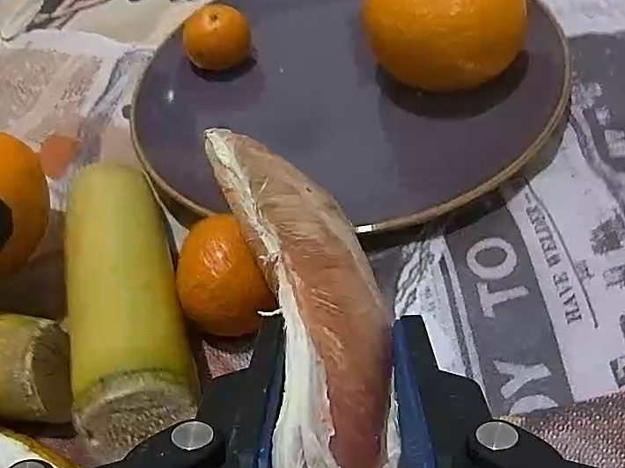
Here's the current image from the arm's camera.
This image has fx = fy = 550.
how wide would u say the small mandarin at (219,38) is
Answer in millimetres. 34 millimetres
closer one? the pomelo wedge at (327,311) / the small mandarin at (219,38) The pomelo wedge
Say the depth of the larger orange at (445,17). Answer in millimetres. 190 millimetres
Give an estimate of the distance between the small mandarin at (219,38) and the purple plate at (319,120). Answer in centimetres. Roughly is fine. 7 centimetres
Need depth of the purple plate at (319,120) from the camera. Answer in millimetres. 229 millimetres
